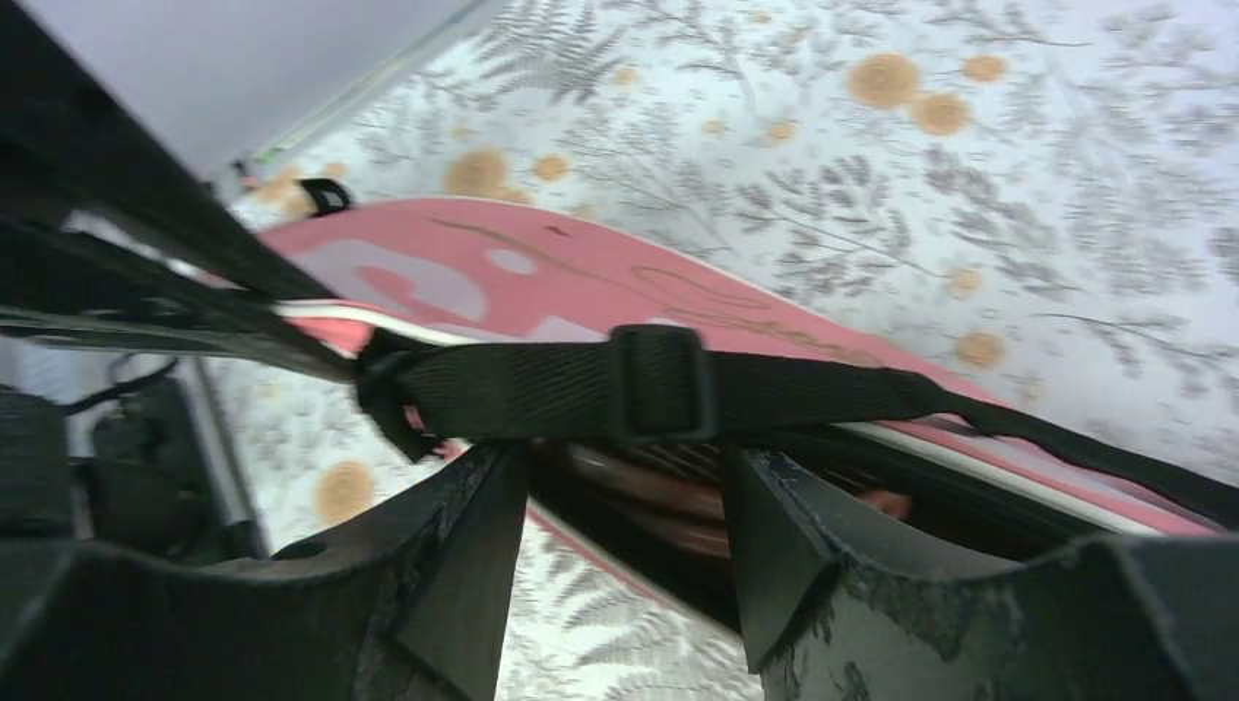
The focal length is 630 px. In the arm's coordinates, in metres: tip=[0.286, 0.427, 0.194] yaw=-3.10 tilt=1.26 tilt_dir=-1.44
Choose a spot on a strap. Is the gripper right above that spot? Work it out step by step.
Strap: pixel (658, 383)
Spot straight below the gripper: (622, 435)
Error right in the picture ~ 0.017 m
Error up in the picture ~ -0.001 m
Picture right, in the arm's axes = (cos(yaw), sin(yaw)) = (cos(-3.10), sin(-3.10)) = (-0.999, -0.042)
Picture up, in the arm's axes = (-sin(yaw), cos(yaw)) = (0.042, -0.999)
Move = error right * picture right + error up * picture up = 0.017 * (-0.999, -0.042) + (-0.001) * (0.042, -0.999) = (-0.017, 0.000) m
New position = tip + move = (0.286, 0.427) + (-0.017, 0.000) = (0.269, 0.427) m
Length of the move = sqrt((-0.017)**2 + 0.000**2) = 0.017 m
Lined up (within 0.02 m)? 0.017 < 0.02, so yes
